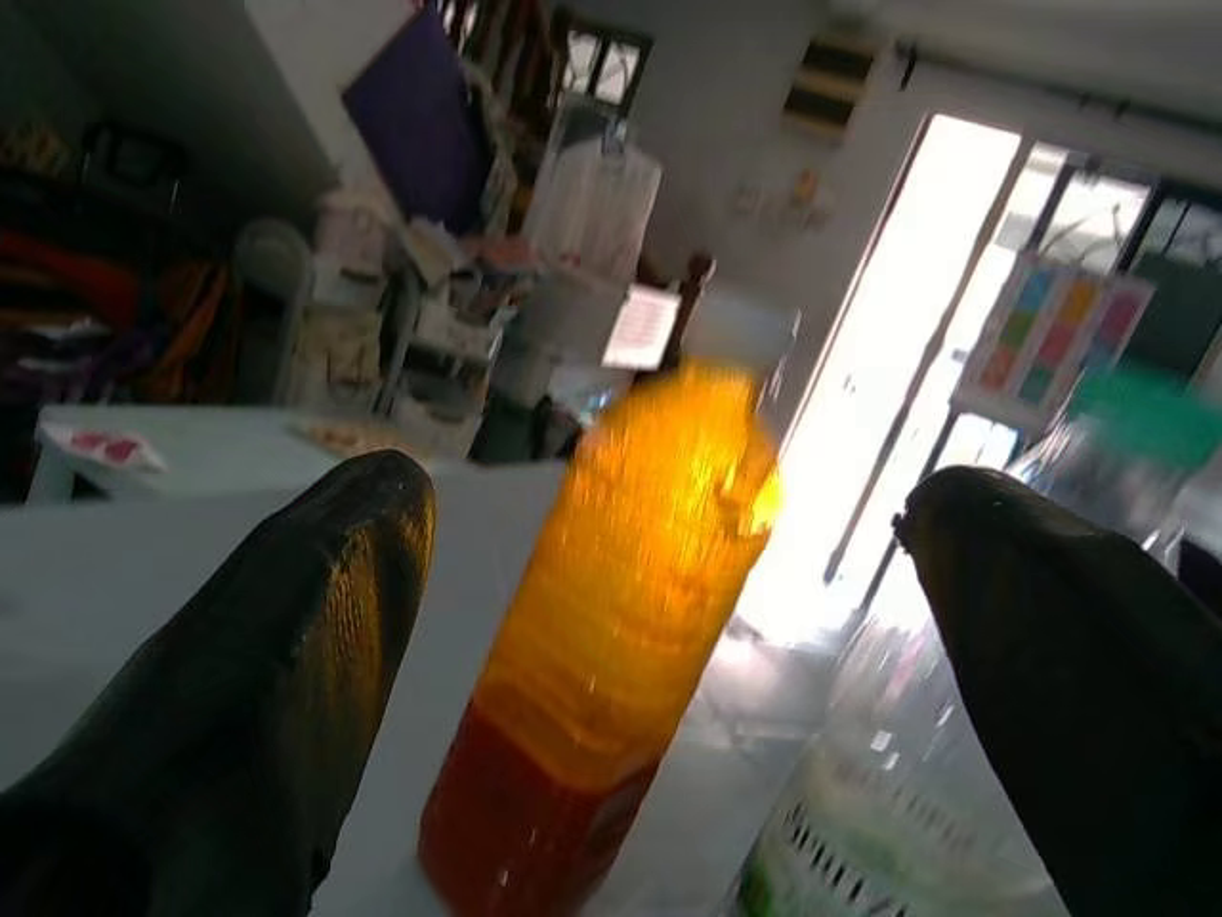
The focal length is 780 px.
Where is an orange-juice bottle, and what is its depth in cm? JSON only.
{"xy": [659, 524], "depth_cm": 20.1}
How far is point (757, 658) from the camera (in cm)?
50.8
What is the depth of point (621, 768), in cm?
21.9
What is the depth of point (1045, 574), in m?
0.07
